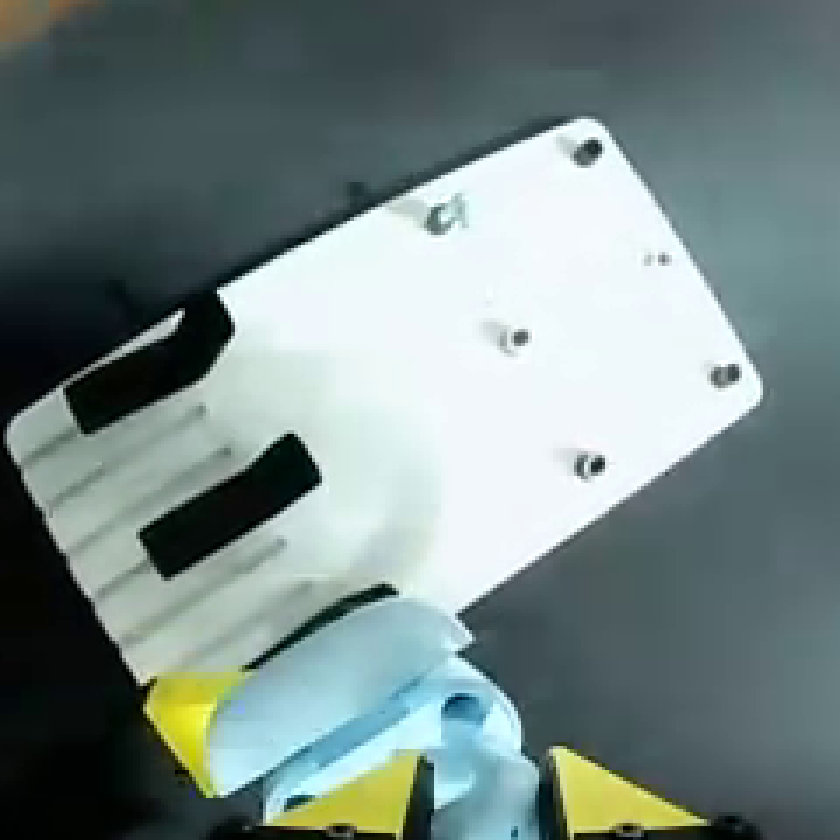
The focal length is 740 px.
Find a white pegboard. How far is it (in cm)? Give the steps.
Position in the image: (488, 358)
Opposite edges: (288, 255), (485, 594)
Size in the image = √((485 − 288)² + (594 − 255)²) = 392 px
Real size ≈ 15.9 cm
Distance = focal length × real size ÷ size in the image = 740 × 15.9 ÷ 392 = 30.0 cm
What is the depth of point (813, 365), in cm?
35.6
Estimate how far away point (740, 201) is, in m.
0.351
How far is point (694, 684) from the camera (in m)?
0.325
